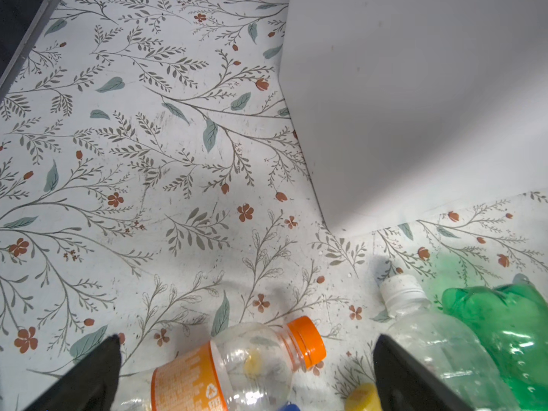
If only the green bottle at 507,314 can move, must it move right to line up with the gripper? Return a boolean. false
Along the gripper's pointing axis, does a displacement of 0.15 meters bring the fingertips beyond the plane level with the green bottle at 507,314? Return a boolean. true
